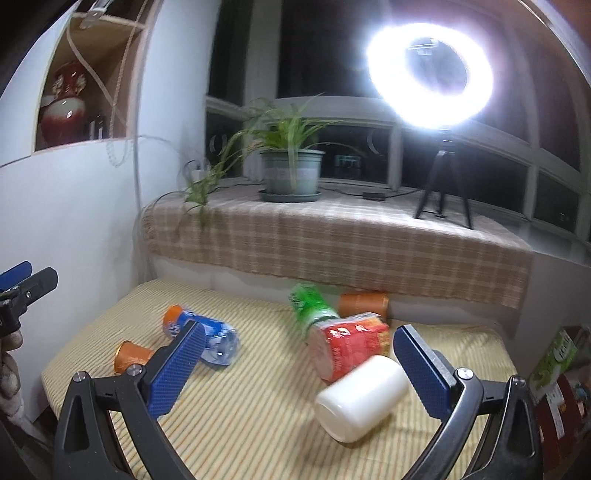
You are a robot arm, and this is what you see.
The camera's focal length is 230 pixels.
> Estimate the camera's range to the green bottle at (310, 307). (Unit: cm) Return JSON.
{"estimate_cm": 35.6}
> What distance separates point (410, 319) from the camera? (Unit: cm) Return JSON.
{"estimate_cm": 39.8}
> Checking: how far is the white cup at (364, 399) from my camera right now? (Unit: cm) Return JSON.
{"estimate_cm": 19.0}
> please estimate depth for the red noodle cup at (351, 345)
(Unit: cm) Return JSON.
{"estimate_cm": 26.2}
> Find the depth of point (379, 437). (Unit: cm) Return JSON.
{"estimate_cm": 19.0}
